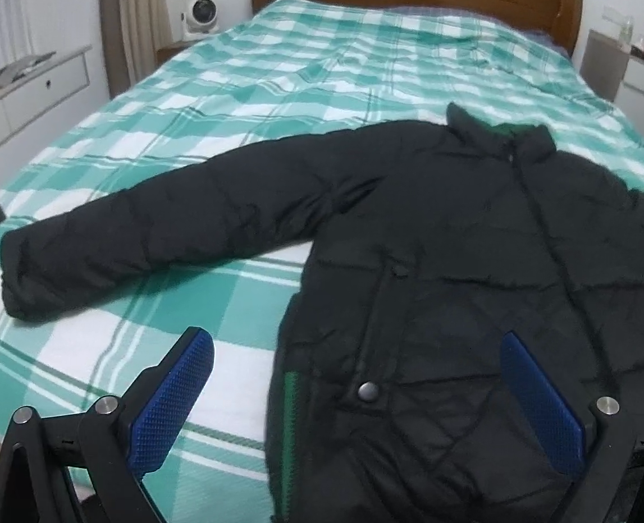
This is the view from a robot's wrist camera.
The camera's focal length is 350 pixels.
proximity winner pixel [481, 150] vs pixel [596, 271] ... Pixel [596, 271]
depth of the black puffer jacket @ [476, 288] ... 11.4 in
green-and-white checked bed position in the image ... [268, 97]
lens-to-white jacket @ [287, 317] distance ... Not in view
